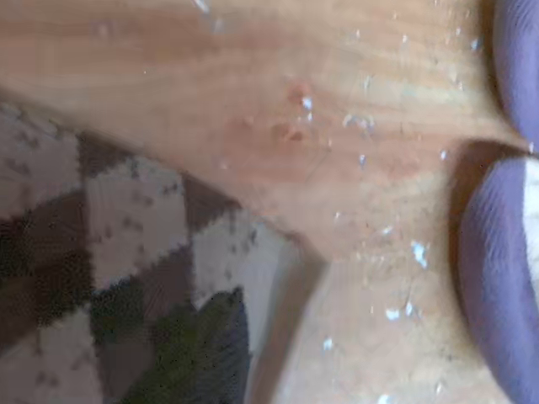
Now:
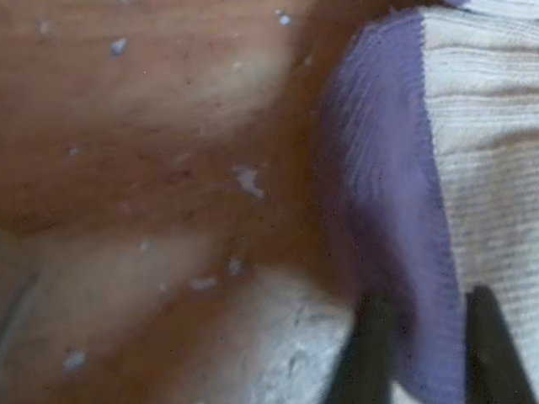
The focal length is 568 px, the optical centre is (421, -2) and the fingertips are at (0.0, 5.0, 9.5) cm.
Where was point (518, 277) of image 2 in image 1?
out of view
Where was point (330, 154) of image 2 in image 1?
[473, 241]
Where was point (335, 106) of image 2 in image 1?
[478, 211]
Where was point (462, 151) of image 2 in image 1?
out of view
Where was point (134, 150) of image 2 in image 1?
[364, 221]
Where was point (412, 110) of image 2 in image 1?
[518, 224]
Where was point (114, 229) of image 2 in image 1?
[352, 268]
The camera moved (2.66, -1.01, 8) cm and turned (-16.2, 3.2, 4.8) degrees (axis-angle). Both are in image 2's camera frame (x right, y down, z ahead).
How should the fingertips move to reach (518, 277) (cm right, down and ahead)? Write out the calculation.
Same point in image 1: out of view, so can't triangulate
Depth by eye ~ 11.6 cm
Right of the camera ~ 2.0 cm
Down from the camera ~ 5.4 cm
Offset = (right, down, depth) - fingertips = (2.0, 5.4, 11.6) - (0.0, 5.0, 9.5) = (2.0, 0.4, 2.1) cm
Between the fingers? no
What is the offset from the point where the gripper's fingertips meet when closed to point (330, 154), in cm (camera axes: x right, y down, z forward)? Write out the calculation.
Same point in image 1: (473, 241)
Lens distortion: small
Corrected for the turn = (473, 241) rotated by (16.2, -3.2, -4.8) degrees = (451, 64)
Shift in x = 451 - 330 = 121 px
Pixels from centre = 451 - 421 = 30 px
Depth = (focal length * move right - pixels from centre * move ahead) / shift = (568 * 2.66 - 30 * 8) / 121 = (1510.88 - 240) / 121 = 1270.88 / 121 = 10.5 cm
Right of the camera ~ -1.7 cm
Down from the camera ~ 2.7 cm
Offset = (right, down, depth) - fingertips = (-1.7, 2.7, 10.5) - (0.0, 5.0, 9.5) = (-1.7, -2.3, 1.0) cm
Between the fingers? no
